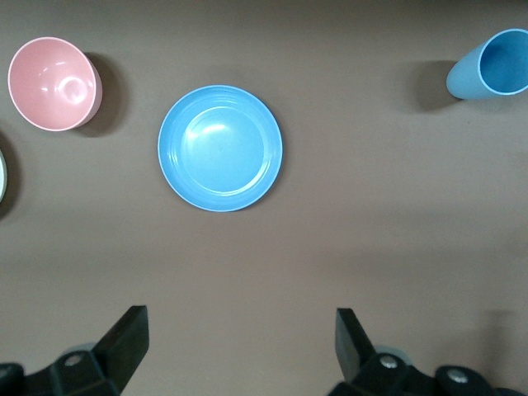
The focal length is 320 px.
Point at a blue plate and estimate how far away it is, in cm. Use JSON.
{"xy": [219, 143], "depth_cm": 52.1}
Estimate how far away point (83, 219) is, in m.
0.557
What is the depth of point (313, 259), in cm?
54.6
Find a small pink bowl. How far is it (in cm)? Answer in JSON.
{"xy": [55, 88], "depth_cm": 51.3}
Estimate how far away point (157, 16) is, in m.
0.500
